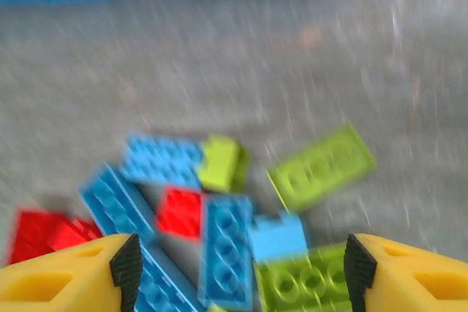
To tow the yellow-green lego at (340,158) further from the centre of the photo, which side of it should the rope be tied to, left or right?

Right

Compared with panning left, does panning the camera right carry more or less chance of the yellow-green lego at (340,158) blocking the middle of the view?

More

